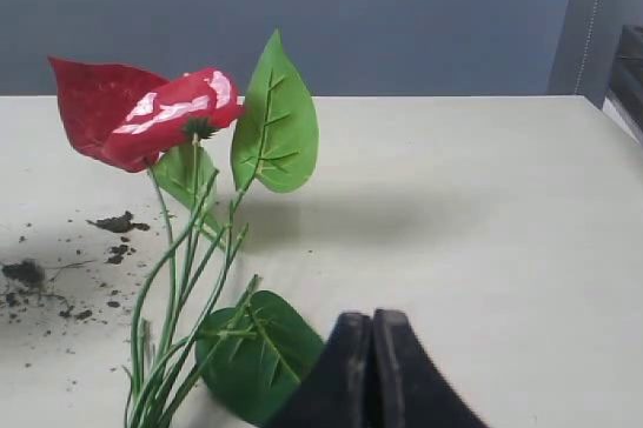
the red bloom @ <124, 115> distance (gripper tips): 0.394 metres.
Euclidean distance to the soil @ <119, 225> from fingertips: 0.410 metres.
